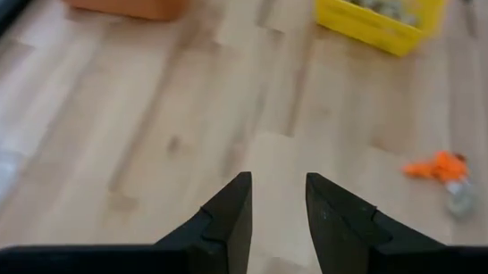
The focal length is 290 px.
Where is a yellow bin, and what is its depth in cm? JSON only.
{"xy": [351, 20], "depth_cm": 36.5}
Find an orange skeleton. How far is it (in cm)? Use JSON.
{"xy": [444, 169], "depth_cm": 30.5}
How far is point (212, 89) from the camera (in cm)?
35.5
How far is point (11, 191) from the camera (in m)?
0.298
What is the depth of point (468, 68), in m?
0.376
